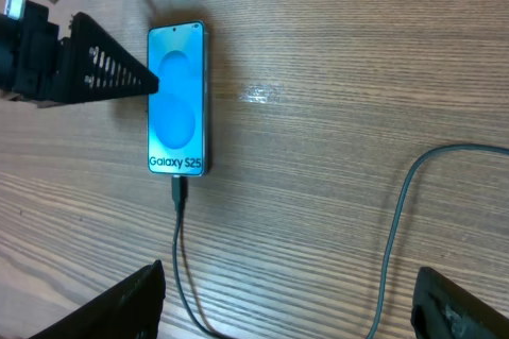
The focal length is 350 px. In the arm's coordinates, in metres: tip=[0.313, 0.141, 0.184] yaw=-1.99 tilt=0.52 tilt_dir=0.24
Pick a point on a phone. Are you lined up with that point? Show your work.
Phone: pixel (177, 40)
Going straight down, the gripper lands at: (369, 193)
Error right in the image ≈ -0.178 m
Error up in the image ≈ 0.137 m
Image right, in the arm's axes = (cos(yaw), sin(yaw)) = (cos(-1.99), sin(-1.99)) = (-0.407, -0.913)
Image up, in the arm's axes = (-sin(yaw), cos(yaw)) = (0.913, -0.407)
Move = error right · image right + error up · image up = -0.178 · (-0.407, -0.913) + 0.137 · (0.913, -0.407) = (0.198, 0.107) m
New position = tip + move = (0.313, 0.141) + (0.198, 0.107) = (0.511, 0.248) m
Distance to move = √(0.198² + 0.107²) = 0.225 m
Lined up (within 0.02 m)? 0.225 ≥ 0.02, so no
